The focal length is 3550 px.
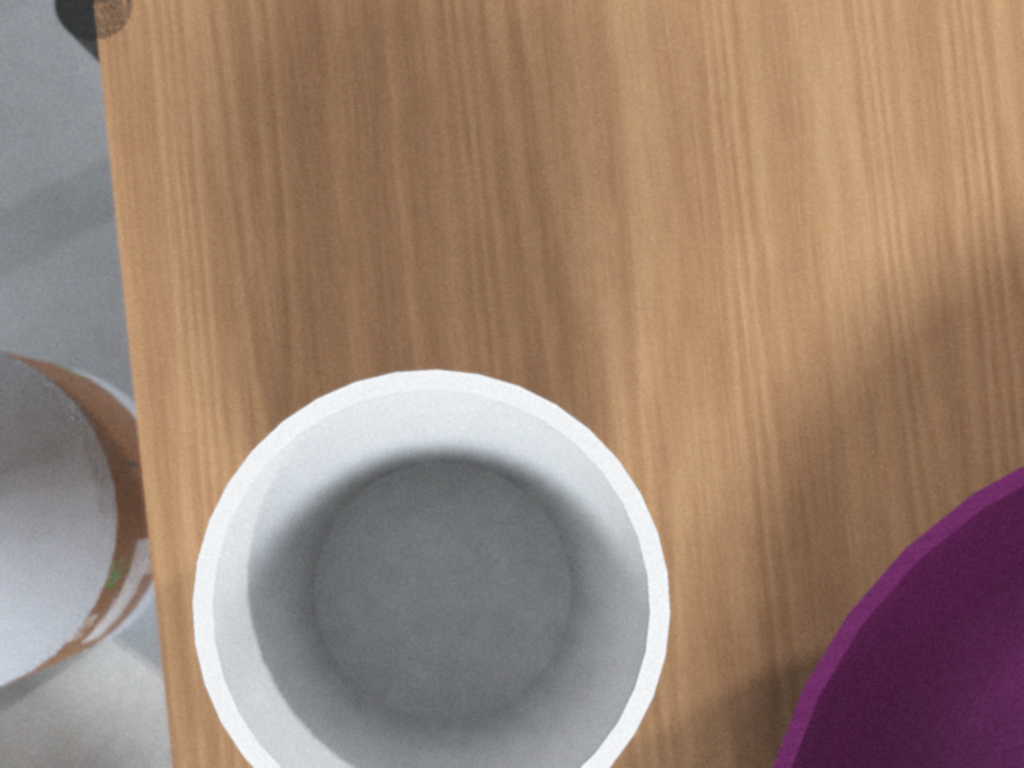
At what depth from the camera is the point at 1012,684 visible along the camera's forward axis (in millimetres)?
645

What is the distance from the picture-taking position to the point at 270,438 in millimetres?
563

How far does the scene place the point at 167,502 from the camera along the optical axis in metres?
0.653

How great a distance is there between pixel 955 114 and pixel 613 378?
0.262 feet

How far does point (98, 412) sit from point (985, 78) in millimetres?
236

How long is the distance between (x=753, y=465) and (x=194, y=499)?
103 mm

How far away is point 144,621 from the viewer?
0.909 meters

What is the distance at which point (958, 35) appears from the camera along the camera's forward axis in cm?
65.5

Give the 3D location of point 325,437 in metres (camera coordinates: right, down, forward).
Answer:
(-0.030, 0.009, 0.579)

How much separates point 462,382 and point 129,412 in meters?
0.315

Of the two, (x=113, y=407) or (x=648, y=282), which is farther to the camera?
(x=113, y=407)

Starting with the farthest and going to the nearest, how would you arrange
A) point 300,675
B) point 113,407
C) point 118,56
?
1. point 113,407
2. point 118,56
3. point 300,675

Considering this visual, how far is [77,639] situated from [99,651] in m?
0.131

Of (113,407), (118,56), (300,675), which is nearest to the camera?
(300,675)

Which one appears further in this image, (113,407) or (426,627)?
(113,407)

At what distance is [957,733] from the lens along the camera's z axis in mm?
643

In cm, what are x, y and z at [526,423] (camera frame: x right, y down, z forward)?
(0.2, 0.6, 57.5)

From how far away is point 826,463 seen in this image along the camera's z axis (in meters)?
0.653

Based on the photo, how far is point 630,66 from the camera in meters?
0.655

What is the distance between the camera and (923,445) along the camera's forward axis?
654 millimetres

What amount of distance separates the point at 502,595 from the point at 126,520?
6.03 inches

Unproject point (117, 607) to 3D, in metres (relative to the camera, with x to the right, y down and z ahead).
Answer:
(-0.091, 0.051, 0.817)

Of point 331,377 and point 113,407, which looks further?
point 113,407
